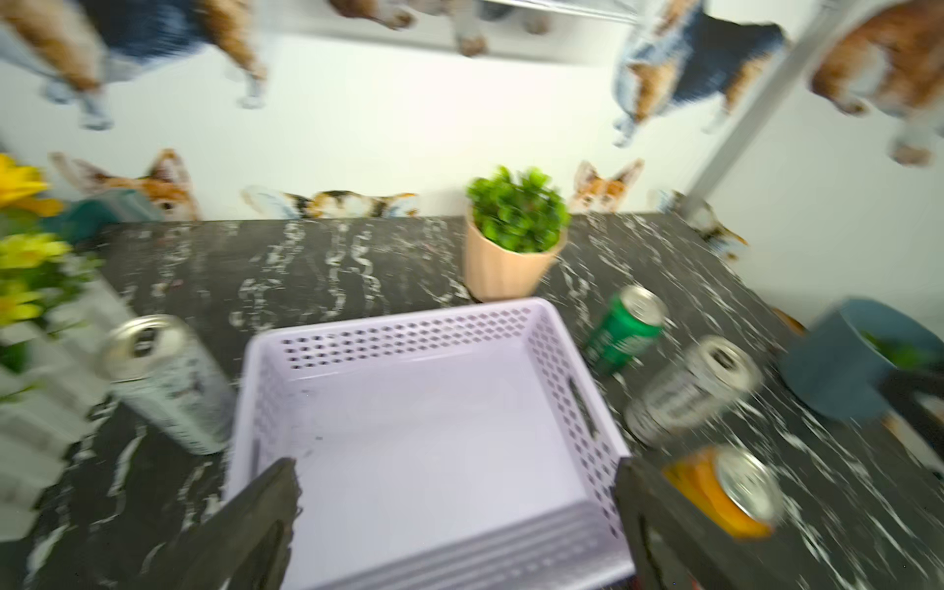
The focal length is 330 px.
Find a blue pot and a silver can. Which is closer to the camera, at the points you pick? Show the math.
Blue pot: pixel (834, 369), depth ≈ 44.2 cm
Silver can: pixel (713, 377), depth ≈ 31.3 cm
Compare the depths: 31.3 < 44.2
Answer: silver can
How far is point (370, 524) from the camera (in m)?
0.314
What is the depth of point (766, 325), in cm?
57.8
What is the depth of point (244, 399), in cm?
28.9
